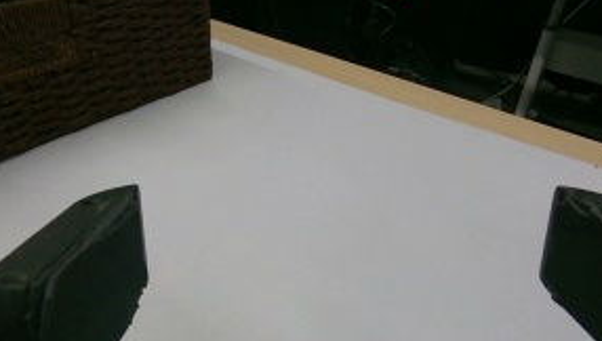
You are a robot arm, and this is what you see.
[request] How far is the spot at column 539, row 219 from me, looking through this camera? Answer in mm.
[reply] about 337mm
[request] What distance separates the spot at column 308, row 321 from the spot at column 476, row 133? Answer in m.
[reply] about 0.269m
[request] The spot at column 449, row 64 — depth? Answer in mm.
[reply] about 1767mm
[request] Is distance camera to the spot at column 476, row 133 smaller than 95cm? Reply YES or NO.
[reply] YES
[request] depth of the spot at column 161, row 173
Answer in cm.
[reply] about 37.2cm
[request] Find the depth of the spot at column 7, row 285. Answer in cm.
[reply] about 5.7cm
